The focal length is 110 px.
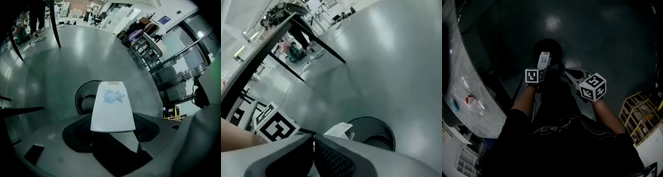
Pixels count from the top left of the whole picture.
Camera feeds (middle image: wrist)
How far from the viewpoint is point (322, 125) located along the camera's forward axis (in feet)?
2.913

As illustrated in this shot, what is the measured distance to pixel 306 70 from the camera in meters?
1.711

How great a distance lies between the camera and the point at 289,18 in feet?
2.019

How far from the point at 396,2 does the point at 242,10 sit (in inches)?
192.33

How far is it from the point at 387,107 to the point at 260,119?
2.310ft

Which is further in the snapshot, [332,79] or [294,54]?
[294,54]

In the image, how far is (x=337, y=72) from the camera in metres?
1.182

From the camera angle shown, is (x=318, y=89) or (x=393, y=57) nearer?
(x=393, y=57)

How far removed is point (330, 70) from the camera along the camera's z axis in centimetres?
128.4

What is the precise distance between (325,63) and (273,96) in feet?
4.381

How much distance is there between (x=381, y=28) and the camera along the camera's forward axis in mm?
1179

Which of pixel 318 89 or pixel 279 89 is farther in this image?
pixel 279 89

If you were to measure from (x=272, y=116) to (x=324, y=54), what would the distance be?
1571 millimetres

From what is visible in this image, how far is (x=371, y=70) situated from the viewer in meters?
0.915

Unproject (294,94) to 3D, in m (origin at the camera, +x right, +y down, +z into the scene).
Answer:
(-0.528, 0.086, 1.484)

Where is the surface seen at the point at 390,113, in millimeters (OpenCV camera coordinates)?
(370, 156, 640)

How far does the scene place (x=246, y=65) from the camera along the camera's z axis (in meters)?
0.342

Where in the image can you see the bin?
(372,130)
